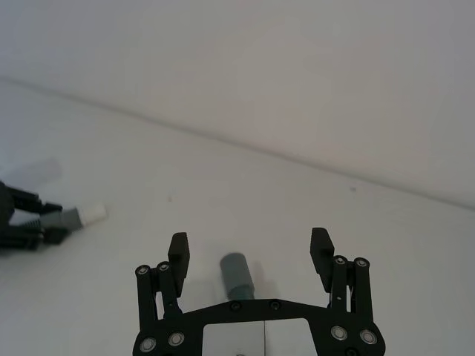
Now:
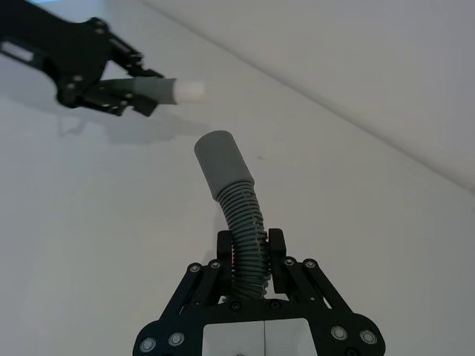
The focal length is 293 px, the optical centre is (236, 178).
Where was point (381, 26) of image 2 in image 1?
[233, 64]
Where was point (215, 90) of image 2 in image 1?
[107, 145]
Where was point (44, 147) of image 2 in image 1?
out of view
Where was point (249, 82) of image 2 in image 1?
[139, 131]
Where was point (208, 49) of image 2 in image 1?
[92, 110]
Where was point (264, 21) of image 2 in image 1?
[138, 76]
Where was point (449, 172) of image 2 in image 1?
[321, 164]
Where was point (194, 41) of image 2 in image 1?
[75, 105]
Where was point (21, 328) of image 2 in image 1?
out of view
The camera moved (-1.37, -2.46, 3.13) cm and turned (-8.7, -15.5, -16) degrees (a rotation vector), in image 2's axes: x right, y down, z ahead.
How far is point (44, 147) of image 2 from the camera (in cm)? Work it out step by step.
Match in image 1: out of view, so can't triangulate
Estimated depth ≈ 34.9 cm
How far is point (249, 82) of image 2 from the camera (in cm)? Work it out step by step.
Match in image 1: (139, 131)
Lens distortion: small
Corrected for the turn = (139, 131) rotated by (8.7, 15.5, 16) degrees = (241, 73)
Shift in y = 73 - 82 = -9 px, too small to triangulate
Estimated depth ≈ 45.6 cm
